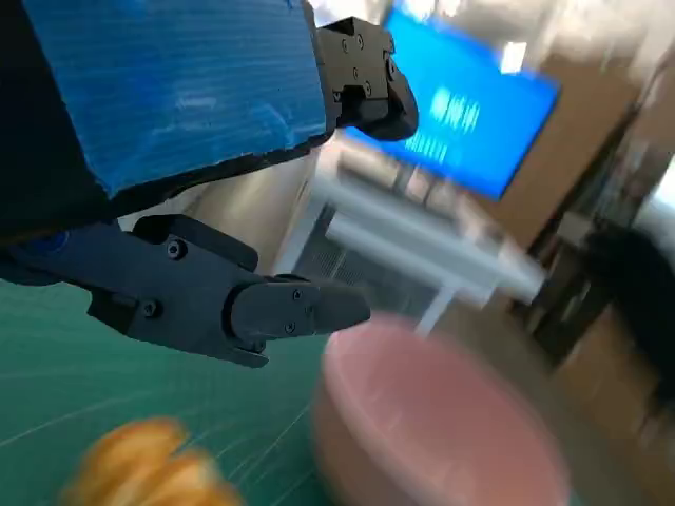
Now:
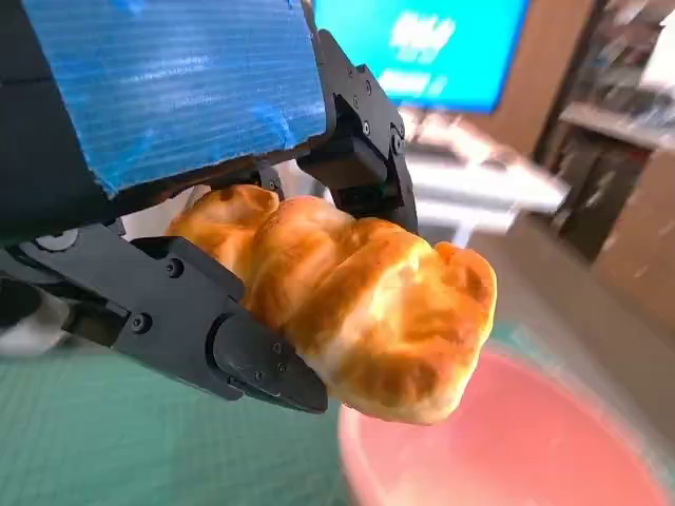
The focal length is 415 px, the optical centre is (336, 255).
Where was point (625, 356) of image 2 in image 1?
[565, 463]
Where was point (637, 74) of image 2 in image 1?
[629, 209]
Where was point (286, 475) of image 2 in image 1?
[261, 399]
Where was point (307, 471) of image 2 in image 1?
[278, 402]
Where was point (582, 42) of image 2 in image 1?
[588, 169]
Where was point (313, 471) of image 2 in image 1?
[283, 404]
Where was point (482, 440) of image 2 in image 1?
[426, 419]
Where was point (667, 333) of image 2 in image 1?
[608, 453]
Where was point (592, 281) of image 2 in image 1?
[550, 386]
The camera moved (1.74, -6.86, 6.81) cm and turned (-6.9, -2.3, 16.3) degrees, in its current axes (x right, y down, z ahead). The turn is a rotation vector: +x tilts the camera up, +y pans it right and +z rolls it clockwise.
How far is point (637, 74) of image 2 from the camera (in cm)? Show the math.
Match in image 1: (629, 209)
Lens distortion: small
Without the rotation = (629, 209) rotated by (6.9, 2.3, -16.3) degrees = (631, 67)
Parallax in y = 67 − 74 = -7 px, too small to triangulate
Estimated depth ≈ 240.2 cm
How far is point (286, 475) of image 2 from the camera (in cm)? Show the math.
Match in image 1: (261, 399)
Lens distortion: small
Without the rotation = (261, 399) rotated by (6.9, 2.3, -16.3) degrees = (315, 357)
Parallax in y = 357 − 475 = -118 px
Pixels from centre = 357 − 255 = 102 px
Depth = (focal length × move down − pixels from centre × move ahead) / parallax = (415 × (-6.86) − 102 × 6.81) / (-118) = (-2846.9 − 694.62) / (-118) = -3541.52 / (-118) = 30.0 cm
